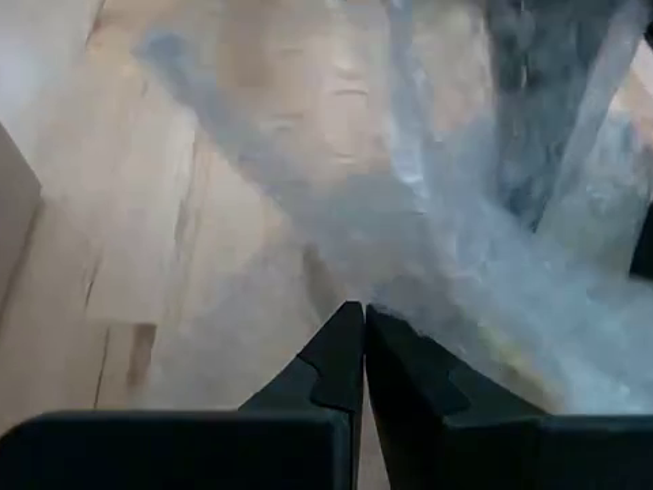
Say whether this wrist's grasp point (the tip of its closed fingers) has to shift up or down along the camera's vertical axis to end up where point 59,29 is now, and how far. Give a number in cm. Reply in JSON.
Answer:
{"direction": "up", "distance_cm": 17.5}

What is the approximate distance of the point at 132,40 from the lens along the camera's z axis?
315mm

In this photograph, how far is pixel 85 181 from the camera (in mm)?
241

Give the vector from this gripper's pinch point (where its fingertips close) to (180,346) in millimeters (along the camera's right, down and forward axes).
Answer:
(-75, 25, 85)

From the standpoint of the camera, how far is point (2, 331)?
188mm

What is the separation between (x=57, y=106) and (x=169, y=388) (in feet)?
0.647

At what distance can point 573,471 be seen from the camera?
0.115 ft

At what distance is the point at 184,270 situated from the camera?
21.6 centimetres

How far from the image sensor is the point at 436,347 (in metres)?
0.080

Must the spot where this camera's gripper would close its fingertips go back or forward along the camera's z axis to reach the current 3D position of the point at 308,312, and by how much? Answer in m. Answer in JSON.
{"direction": "forward", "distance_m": 0.098}

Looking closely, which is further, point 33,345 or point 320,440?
point 33,345

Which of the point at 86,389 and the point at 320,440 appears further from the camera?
the point at 86,389

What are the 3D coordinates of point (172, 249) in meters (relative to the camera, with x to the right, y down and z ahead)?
(-0.078, 0.002, 0.222)

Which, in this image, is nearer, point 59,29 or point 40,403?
point 40,403

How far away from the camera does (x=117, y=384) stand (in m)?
0.183

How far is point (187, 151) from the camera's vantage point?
26.0 cm

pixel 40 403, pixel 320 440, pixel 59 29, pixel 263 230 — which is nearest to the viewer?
pixel 320 440

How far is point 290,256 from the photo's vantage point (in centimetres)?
22.4

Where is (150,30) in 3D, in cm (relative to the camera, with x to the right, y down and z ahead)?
(-12.8, -15.6, 32.0)

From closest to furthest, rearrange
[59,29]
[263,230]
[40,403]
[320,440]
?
1. [320,440]
2. [40,403]
3. [263,230]
4. [59,29]

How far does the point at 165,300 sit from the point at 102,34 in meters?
0.225

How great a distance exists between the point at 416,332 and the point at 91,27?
34.6 centimetres

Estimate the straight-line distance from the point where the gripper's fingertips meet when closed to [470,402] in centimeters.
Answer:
5.0

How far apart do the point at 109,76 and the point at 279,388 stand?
296mm

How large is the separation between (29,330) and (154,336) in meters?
0.053

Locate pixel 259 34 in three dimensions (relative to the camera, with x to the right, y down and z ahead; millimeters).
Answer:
(-50, -156, 326)
